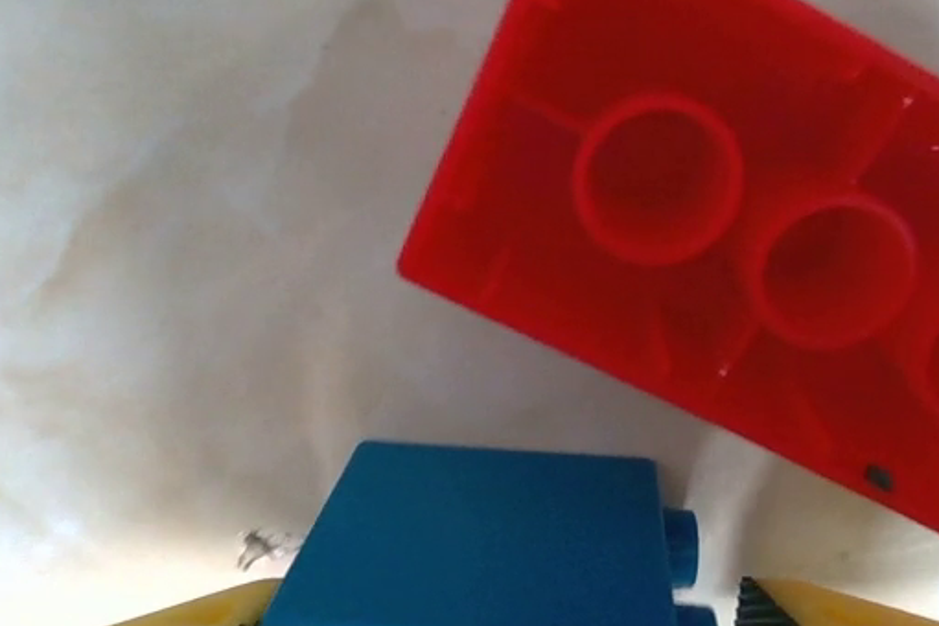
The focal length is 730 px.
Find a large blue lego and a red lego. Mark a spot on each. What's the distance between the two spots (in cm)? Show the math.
Large blue lego: pixel (474, 617), depth ≈ 6.7 cm
Red lego: pixel (698, 186), depth ≈ 5.7 cm
Offset in the image plane ≈ 4.2 cm
Depth offset = 6.7 − 5.7 = 1.0 cm
Total distance = √(offset in the image plane² + depth offset²) = √(4.2² + 1.0²) = 4.3 cm
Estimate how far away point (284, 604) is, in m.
0.070
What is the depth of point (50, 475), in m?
0.102
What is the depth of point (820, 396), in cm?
6.2
